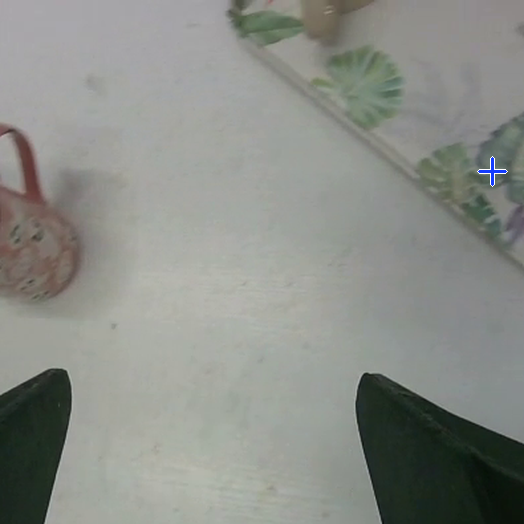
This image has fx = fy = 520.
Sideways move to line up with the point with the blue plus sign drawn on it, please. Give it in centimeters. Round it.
21 cm to the right
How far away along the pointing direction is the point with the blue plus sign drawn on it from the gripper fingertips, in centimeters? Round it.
approx. 25 cm
